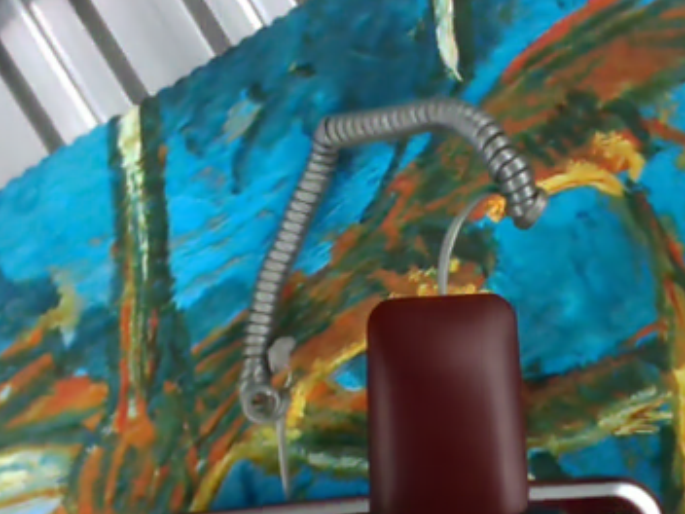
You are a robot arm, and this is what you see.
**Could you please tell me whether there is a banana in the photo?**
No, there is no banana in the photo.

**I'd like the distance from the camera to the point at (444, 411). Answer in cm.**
16.2 cm

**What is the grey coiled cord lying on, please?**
A colourful, painted-looking surface

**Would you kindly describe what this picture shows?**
A grey coiled cord lies on a surface with a blue, orange and green painterly pattern, with a dark red rounded object at the bottom and pale ridged material in the top left corner.

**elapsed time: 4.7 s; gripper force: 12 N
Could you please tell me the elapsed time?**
The elapsed time is 4.7 s.

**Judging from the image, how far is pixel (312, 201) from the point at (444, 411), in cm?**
22.6 cm

